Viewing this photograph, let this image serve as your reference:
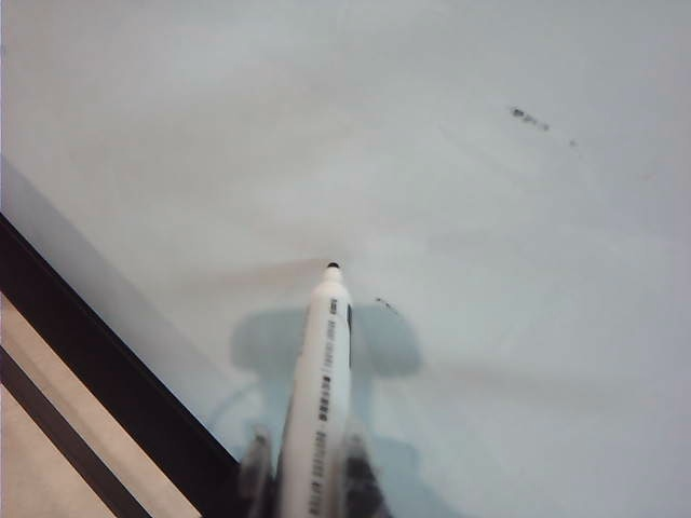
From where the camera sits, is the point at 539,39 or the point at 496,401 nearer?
the point at 539,39

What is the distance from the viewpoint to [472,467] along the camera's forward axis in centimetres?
18.9

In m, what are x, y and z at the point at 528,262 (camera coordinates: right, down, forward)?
(0.051, 0.002, 0.141)

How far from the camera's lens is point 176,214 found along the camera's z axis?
243mm

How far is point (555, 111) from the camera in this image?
0.12 meters

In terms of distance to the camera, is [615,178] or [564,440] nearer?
[615,178]

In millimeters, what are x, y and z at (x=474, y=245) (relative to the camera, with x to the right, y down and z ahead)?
(37, -4, 149)

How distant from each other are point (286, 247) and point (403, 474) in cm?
11.2

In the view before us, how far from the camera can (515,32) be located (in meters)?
0.12

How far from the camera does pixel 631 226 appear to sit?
12.1cm

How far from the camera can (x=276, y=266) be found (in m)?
0.21

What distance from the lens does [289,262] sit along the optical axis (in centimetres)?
20.6

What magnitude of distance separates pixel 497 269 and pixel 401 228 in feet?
0.11

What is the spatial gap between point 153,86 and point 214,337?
0.433 ft

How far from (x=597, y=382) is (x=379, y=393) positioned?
88 millimetres

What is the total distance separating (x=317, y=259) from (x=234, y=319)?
0.08m

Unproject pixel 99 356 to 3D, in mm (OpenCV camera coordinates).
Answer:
(-185, 73, 363)

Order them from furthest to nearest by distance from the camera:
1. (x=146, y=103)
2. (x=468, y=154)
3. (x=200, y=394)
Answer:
(x=200, y=394) > (x=146, y=103) > (x=468, y=154)

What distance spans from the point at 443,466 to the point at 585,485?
0.185ft

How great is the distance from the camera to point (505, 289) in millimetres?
149

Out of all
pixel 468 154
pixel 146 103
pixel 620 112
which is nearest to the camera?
pixel 620 112

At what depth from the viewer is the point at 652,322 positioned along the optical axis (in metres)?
0.13
